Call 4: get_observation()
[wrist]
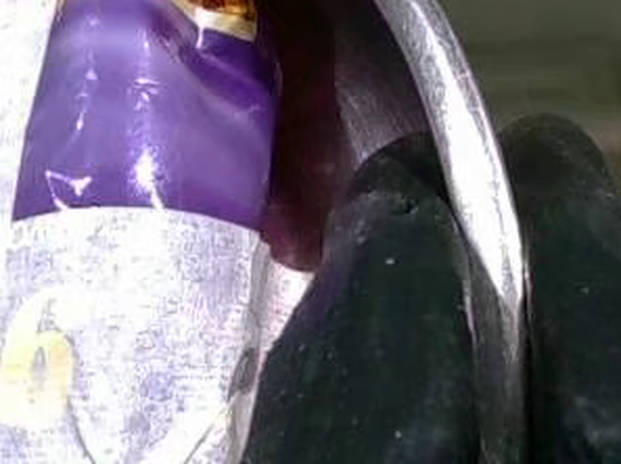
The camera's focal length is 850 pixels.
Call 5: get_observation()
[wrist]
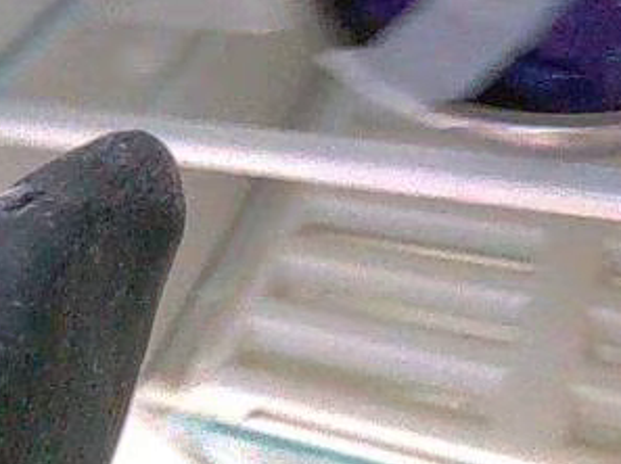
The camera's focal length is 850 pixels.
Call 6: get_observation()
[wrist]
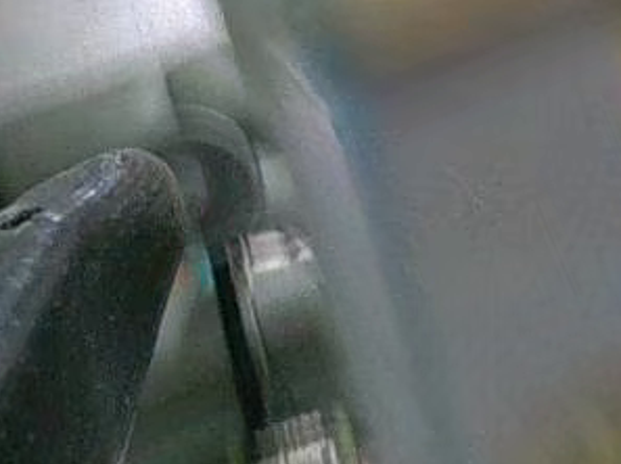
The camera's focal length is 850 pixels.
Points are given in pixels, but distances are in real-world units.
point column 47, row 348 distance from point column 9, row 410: 0.7 cm
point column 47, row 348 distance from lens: 7.2 cm
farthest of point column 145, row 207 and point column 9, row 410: Point column 145, row 207
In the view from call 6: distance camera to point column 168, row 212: 9.9 cm
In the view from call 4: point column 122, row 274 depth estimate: 10.0 cm
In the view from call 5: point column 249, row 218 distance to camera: 42.8 cm
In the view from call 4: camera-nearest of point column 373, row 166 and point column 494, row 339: Point column 494, row 339
